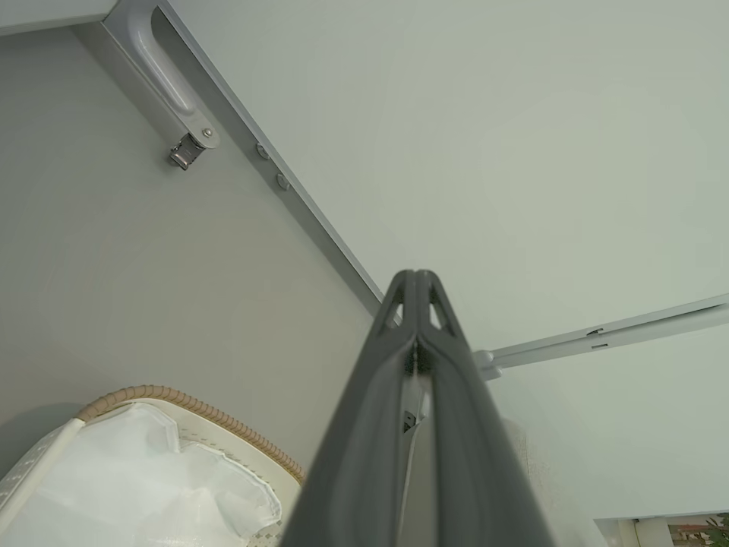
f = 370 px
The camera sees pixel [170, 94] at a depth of 541 millimetres.
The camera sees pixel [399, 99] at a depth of 579 millimetres.
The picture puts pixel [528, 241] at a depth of 678 millimetres.
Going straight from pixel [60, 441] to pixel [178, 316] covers 282 millimetres.
